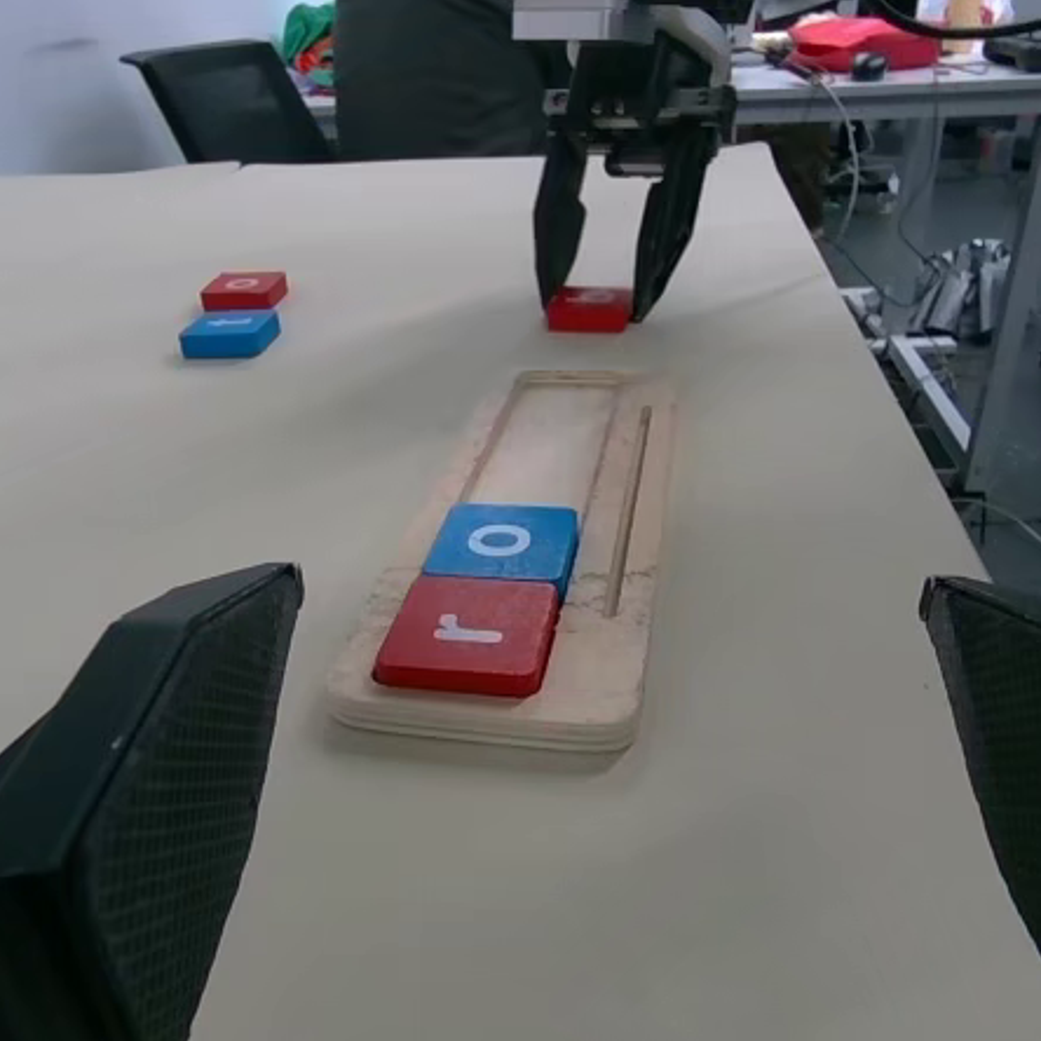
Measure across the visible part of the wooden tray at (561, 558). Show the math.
Actual size ≈ 6.0 cm
Edge pixels: (404, 540), (658, 570)
Size in the image = √((658 - 404)² + (570 - 540)²) = 256 px
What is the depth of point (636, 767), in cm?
16.0
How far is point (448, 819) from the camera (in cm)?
15.2
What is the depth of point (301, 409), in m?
0.301
